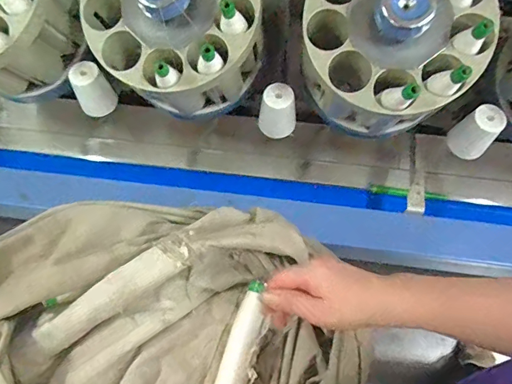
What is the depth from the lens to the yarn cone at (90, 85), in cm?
68.4
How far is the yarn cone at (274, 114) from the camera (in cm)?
67.0
